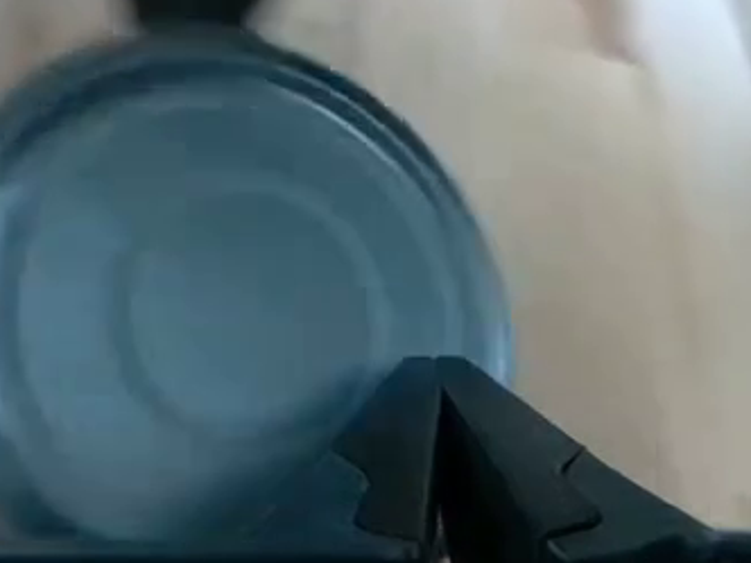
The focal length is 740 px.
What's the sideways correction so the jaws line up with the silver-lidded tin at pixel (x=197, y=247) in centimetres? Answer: left 4.0
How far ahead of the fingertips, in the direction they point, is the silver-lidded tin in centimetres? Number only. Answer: 2.2
